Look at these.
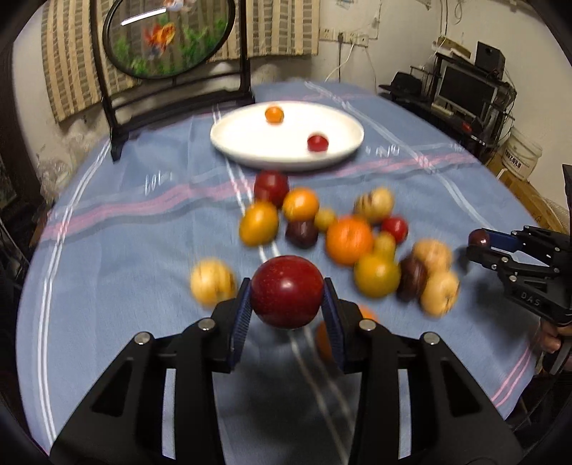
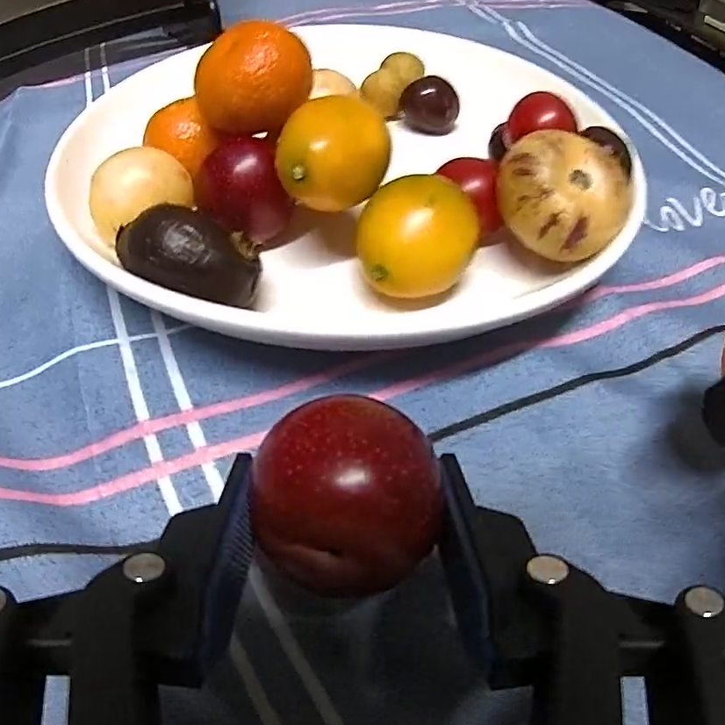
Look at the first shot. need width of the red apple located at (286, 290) roughly 3.5 cm
